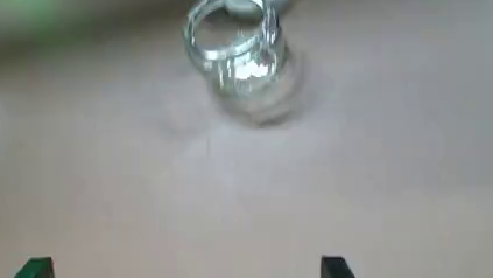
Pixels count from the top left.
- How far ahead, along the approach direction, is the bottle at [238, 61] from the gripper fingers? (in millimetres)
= 238
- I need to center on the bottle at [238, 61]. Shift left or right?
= right
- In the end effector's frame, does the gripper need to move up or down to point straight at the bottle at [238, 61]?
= up
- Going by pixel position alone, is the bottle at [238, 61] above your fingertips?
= yes
